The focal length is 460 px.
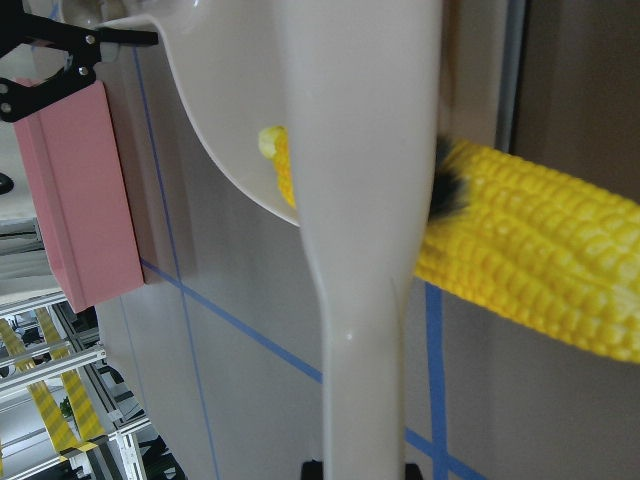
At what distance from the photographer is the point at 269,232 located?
347 millimetres

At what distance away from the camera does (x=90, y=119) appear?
2.035 ft

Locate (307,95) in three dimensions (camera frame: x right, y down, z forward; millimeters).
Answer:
(-3, -34, 109)

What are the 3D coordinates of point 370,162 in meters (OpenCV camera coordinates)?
(0.011, -0.018, 0.108)

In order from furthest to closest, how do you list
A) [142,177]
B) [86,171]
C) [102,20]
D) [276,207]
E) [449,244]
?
[86,171]
[142,177]
[102,20]
[276,207]
[449,244]

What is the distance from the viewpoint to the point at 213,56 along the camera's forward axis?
0.26 metres

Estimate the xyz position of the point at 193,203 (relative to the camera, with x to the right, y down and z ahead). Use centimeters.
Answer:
(-12.8, -3.5, 46.2)

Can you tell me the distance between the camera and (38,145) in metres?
0.58

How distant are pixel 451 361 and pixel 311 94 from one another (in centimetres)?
16.5

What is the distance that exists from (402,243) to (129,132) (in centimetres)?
55.2

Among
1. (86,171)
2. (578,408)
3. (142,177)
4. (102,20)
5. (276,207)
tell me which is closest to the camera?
(578,408)

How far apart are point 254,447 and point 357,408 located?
43.0 centimetres

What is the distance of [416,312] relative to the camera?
0.24m

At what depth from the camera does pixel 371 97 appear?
0.345 ft

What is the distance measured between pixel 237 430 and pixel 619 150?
48.7 cm

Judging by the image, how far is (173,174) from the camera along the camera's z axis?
488mm

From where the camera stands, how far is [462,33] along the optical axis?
0.18m

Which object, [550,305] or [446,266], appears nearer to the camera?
[550,305]

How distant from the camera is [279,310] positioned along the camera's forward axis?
0.36 m

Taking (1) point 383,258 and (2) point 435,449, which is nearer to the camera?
(1) point 383,258

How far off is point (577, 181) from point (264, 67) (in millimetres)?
194

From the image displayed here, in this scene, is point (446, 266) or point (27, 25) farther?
point (27, 25)

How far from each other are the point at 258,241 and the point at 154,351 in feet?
1.68
